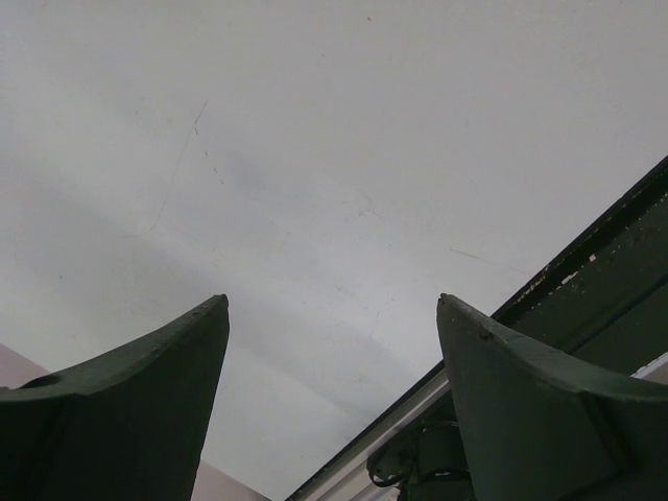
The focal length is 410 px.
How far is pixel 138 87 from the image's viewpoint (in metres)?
0.331

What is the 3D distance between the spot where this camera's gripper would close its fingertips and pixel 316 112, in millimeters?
215

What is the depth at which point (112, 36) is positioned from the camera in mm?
317

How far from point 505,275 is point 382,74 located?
0.197 meters

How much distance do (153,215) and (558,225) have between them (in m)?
0.356

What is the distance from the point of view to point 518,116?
301mm

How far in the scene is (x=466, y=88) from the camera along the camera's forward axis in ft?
0.979

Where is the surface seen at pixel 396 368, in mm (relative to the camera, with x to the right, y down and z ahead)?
(60, 117, 415)

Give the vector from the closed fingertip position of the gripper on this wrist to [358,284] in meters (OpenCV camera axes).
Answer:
(0.021, 0.011, 0.231)

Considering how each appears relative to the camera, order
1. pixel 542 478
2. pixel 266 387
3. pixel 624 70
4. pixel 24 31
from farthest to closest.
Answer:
pixel 266 387 > pixel 24 31 > pixel 624 70 > pixel 542 478

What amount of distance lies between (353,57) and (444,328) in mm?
236

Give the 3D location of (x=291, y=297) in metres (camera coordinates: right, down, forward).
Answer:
(-0.045, 0.043, 0.397)

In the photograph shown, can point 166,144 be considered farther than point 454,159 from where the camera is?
Yes

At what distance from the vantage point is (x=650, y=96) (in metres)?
0.284

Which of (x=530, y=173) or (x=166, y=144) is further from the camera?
(x=166, y=144)

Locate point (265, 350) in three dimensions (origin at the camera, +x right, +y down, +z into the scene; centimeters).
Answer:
(-7.6, 10.1, 42.9)

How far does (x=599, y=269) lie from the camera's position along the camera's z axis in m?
0.339

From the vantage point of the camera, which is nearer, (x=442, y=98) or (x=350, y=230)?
(x=442, y=98)

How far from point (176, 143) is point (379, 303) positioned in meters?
0.229

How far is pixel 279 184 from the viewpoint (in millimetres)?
349

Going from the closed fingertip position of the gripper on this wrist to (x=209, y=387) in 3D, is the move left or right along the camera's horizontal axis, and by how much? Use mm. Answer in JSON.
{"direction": "left", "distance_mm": 38}

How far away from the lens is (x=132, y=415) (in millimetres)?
79

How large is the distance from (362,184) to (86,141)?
24.7 centimetres

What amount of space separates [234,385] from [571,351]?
1.138 feet

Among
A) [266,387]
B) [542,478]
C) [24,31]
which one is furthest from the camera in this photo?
[266,387]

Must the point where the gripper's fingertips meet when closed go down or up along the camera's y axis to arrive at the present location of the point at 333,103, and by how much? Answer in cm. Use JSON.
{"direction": "up", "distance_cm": 13.4}

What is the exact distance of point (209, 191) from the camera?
0.361m
